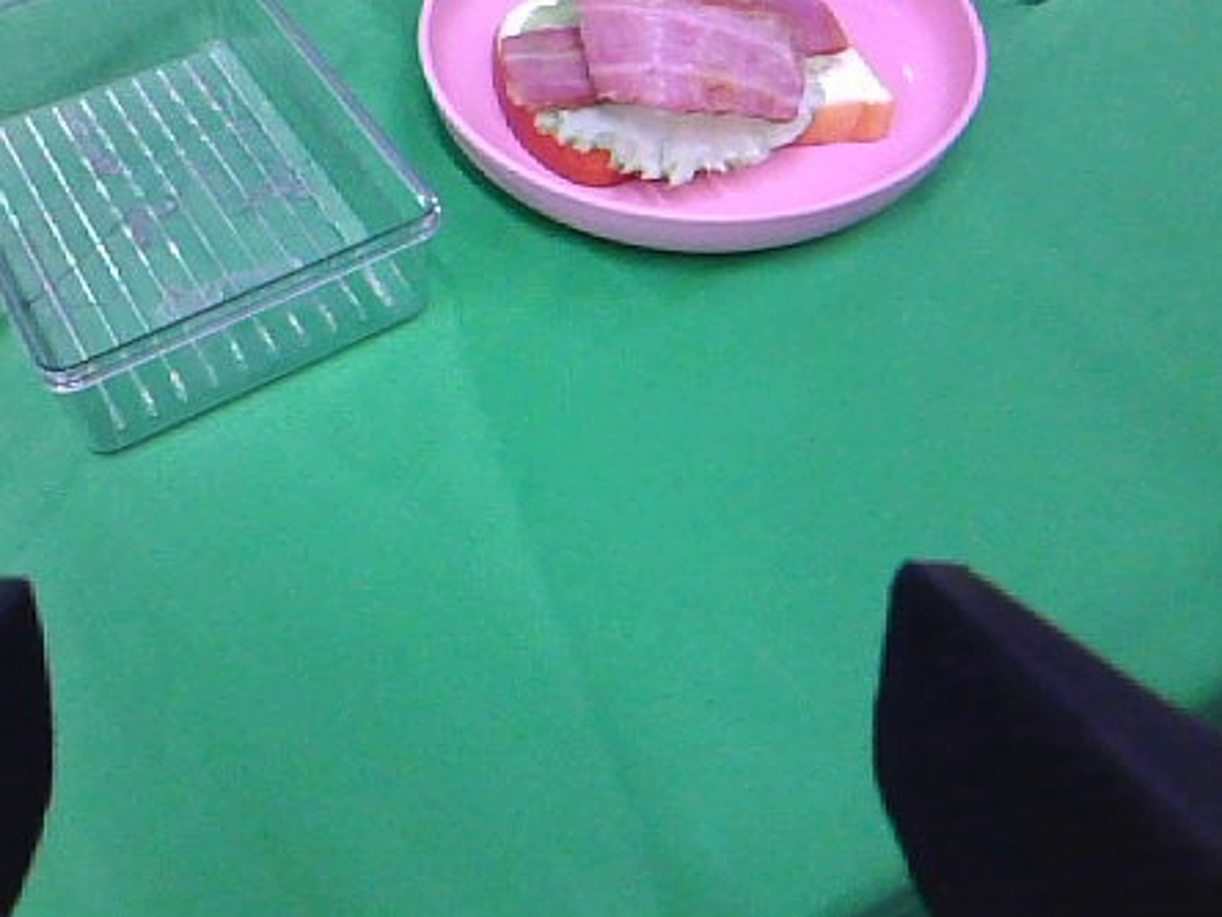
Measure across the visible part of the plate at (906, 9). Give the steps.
True span ≈ 20.8 cm
Opposite edges: (422, 57), (986, 57)
Span in pixels = 986 − 422 = 564 px
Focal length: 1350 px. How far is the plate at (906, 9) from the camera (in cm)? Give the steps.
Distance from the camera = focal length × true span ÷ span in pixels = 1350 × 20.8 ÷ 564 = 49.8 cm
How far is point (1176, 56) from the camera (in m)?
0.541
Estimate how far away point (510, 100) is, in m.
0.504
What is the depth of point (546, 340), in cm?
45.6
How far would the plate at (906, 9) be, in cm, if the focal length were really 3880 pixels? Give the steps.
Distance from the camera = focal length × true span ÷ span in pixels = 3880 × 20.8 ÷ 564 = 143.1 cm
